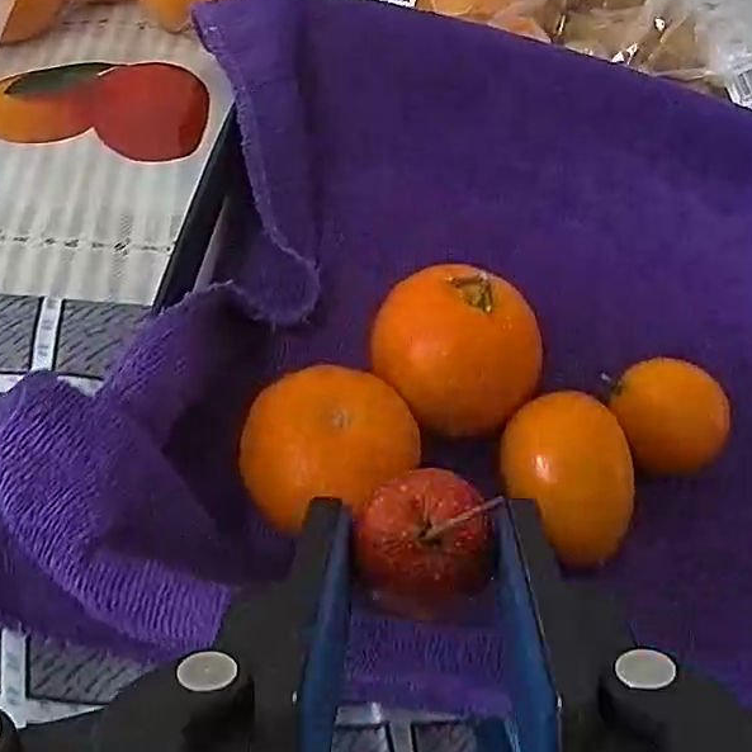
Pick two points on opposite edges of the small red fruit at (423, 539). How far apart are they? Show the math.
Real size: about 2.2 cm
Opposite edges: (423, 467), (423, 609)
Apparent size = 609 - 467 = 142 px
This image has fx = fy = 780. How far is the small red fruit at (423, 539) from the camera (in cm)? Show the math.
Depth = focal length * real size / apparent size = 780 * 2.2 / 142 = 12.1 cm
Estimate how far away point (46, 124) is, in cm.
23.6
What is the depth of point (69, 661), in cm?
14.4
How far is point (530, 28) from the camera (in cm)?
29.0
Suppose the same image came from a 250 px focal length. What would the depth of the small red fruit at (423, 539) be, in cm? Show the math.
Depth = focal length * real size / apparent size = 250 * 2.2 / 142 = 3.9 cm
